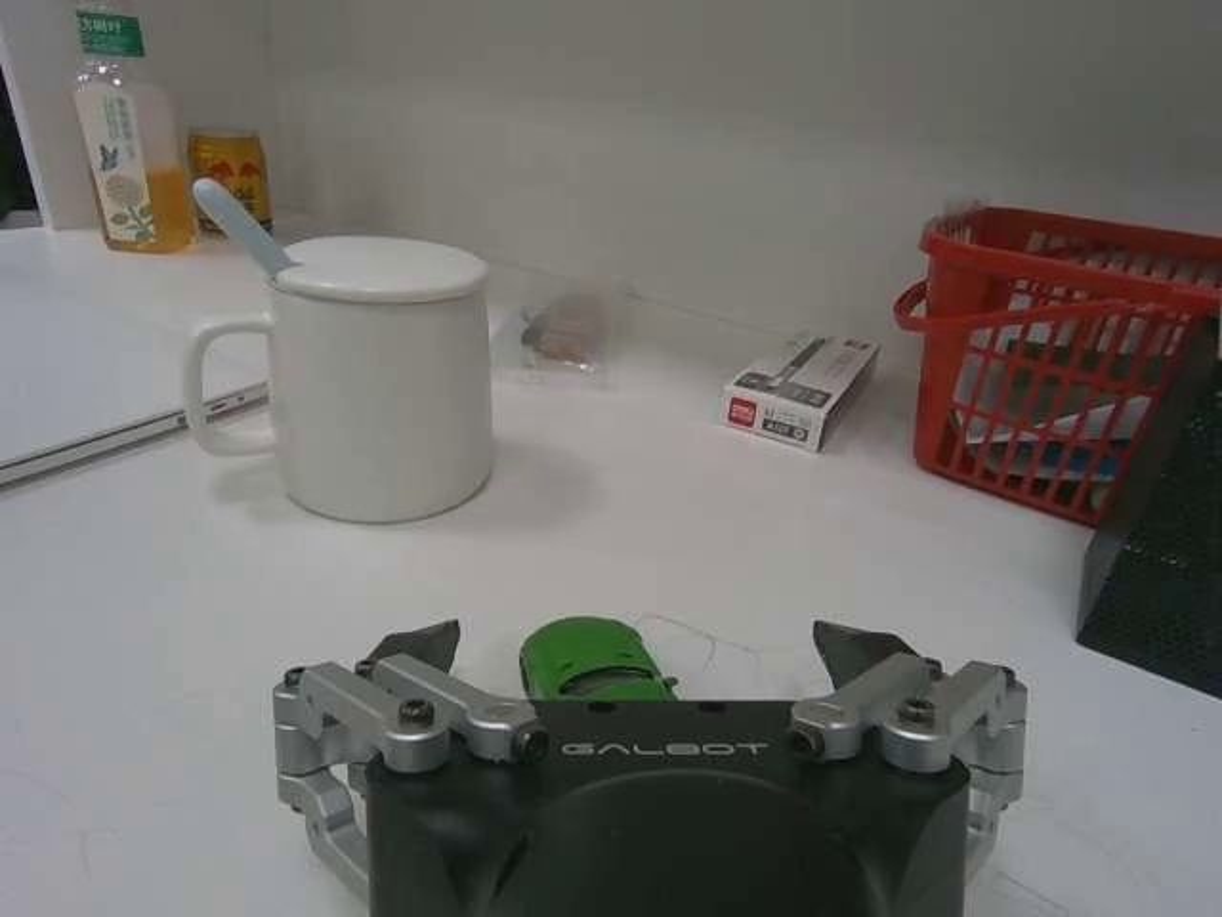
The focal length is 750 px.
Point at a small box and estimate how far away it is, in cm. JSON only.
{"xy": [800, 390], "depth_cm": 41.1}
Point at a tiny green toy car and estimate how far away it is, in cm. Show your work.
Position in the image: (594, 660)
Edge pixels: (520, 660), (653, 660)
Apparent size = 653 - 520 = 133 px
Actual size ≈ 3.9 cm
Distance from the camera = focal length * actual size / apparent size = 750 * 3.9 / 133 = 22.0 cm
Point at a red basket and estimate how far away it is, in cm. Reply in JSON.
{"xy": [1070, 365], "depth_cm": 31.5}
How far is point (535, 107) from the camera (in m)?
0.622
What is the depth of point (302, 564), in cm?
27.4
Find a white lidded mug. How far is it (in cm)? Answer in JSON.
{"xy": [380, 373], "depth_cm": 27.2}
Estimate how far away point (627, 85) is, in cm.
57.1
